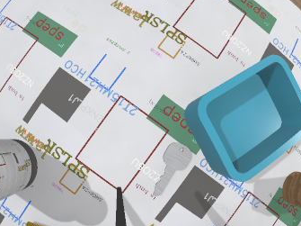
distance camera the spot at (249, 100)
Use centimetres. -> about 22.2 cm
How far is the spot at (137, 16) from me, looking through this camera? Use centimetres. -> about 22.4 cm
Would you say the spot at (33, 99) lies more than 50 cm from where the camera is? -> nope
How far does the key at (172, 164) lie from the point of view of this shot? Use centimetres. -> about 21.0 cm
Between the tray at (250, 119) and the spot at (199, 117), which is at greater depth? -> the tray at (250, 119)
